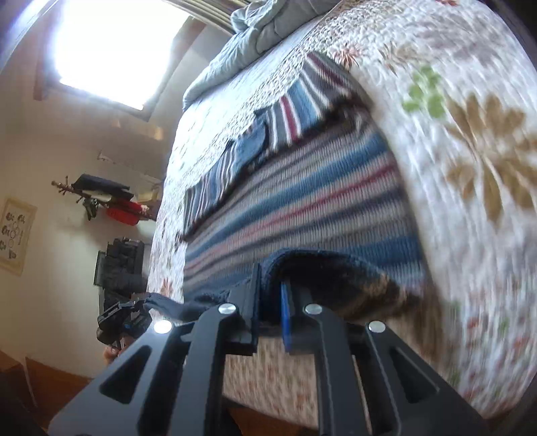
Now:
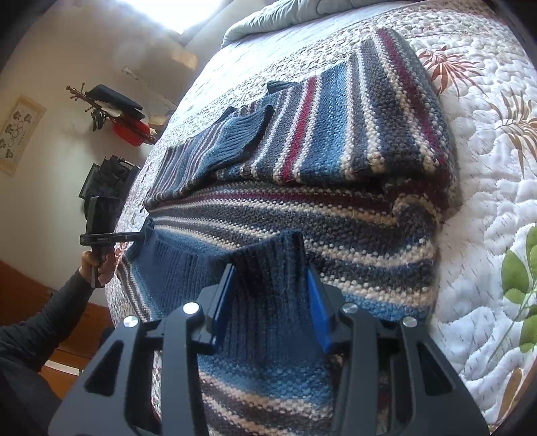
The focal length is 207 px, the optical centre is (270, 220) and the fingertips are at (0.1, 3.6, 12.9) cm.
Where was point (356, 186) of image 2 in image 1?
[328, 124]
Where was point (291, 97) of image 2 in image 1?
[275, 111]
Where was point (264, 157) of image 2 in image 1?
[278, 139]
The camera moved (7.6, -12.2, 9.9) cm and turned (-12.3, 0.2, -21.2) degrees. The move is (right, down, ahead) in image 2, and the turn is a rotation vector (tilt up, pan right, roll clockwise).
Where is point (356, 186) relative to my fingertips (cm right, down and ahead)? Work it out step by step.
Same point in image 1: (328, 124)
Lens distortion: too large to triangulate
Depth ≈ 12.4 cm
Right of the camera ≈ 5.6 cm
Down from the camera ≈ -2.2 cm
Offset = (right, down, depth) − fingertips = (5.6, -2.2, 12.4) − (0.1, 3.6, 12.9) = (5.5, -5.8, -0.5) cm
Would closing now pinch that exact spot? no
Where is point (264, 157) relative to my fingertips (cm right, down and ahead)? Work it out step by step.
Same point in image 1: (278, 139)
Lens distortion: small
With the camera's turn undone = (278, 139) rotated by (12.3, -0.2, 21.2) degrees = (319, 93)
Shift in y = 93 − 157 = -64 px
Pixels from centre = 93 − 220 = -127 px
Depth = (focal length × move down − pixels from centre × move ahead) / shift = (207 × (-12.2) − (-127) × 9.9) / (-64) = (-2525.4 − (-1257.3)) / (-64) = -1268.1 / (-64) = 19.8 cm
Right of the camera ≈ -0.5 cm
Down from the camera ≈ -6.2 cm
Offset = (right, down, depth) − fingertips = (-0.5, -6.2, 19.8) − (0.1, 3.6, 12.9) = (-0.6, -9.8, 6.9) cm
Would closing now pinch that exact spot? no
